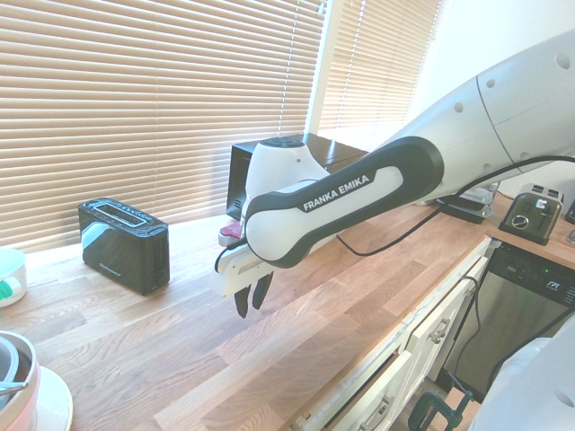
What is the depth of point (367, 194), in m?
0.368
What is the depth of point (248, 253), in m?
0.575
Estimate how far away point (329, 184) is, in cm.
38.6
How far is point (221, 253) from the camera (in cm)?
54.4
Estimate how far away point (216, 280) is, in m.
0.567
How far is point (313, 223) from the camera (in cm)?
40.5
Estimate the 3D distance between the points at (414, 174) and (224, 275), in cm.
33.2
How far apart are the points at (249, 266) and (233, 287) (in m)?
0.043
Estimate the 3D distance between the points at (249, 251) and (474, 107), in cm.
37.4
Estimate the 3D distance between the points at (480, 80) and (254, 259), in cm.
40.5
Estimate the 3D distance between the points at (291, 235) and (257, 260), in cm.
20.5
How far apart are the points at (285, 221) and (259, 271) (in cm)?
23.1
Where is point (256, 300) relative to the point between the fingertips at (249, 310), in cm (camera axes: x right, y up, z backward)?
1.4, 1.8, -0.4
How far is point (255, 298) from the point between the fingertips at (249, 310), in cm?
2.5
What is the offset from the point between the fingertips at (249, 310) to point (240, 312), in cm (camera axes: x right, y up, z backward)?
-1.4, 0.3, 2.6
